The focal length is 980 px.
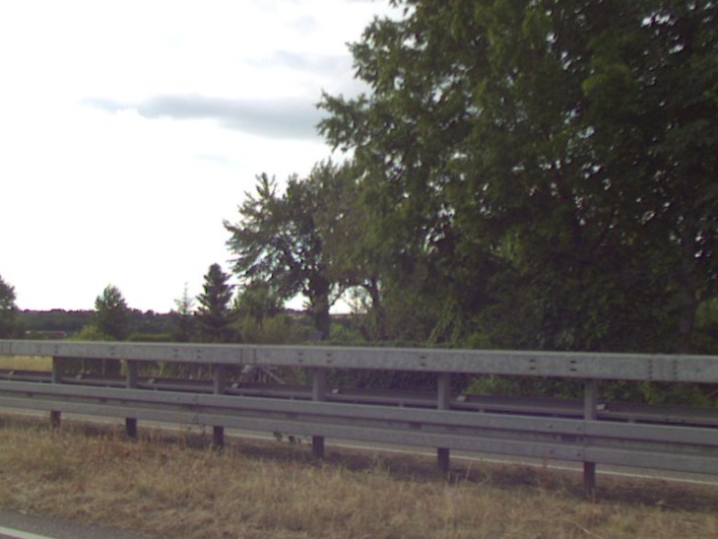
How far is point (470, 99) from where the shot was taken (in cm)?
1979

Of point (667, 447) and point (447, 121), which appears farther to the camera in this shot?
point (447, 121)

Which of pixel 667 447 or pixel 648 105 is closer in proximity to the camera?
pixel 667 447

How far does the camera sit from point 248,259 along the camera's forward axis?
241 feet

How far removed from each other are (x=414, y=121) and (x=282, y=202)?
4995 cm

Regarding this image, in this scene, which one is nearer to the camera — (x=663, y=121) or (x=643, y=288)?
(x=663, y=121)

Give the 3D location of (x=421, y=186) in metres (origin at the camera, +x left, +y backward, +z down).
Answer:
(-1.21, -20.85, -1.65)

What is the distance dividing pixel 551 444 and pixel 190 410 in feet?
12.5

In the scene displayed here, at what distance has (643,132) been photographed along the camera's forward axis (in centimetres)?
1791

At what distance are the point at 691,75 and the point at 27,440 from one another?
1259 cm

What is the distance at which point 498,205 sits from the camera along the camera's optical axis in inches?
793

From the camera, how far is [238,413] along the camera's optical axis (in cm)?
954

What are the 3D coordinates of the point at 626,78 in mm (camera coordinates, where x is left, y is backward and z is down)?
(-4318, -17011, -3040)

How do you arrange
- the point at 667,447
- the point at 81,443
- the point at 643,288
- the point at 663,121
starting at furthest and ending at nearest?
the point at 643,288 → the point at 663,121 → the point at 81,443 → the point at 667,447

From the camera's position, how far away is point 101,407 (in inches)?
416

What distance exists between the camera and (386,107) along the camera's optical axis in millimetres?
20164

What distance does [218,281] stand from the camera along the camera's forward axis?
36.6 meters

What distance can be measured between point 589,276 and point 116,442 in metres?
13.2

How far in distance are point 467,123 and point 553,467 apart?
11642 mm

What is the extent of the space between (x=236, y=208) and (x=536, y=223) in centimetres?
5583

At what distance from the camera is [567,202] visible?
63.0ft

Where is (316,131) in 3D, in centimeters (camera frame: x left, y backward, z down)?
(106, -2327, -313)

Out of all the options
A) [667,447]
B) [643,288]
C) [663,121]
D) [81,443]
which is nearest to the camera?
[667,447]
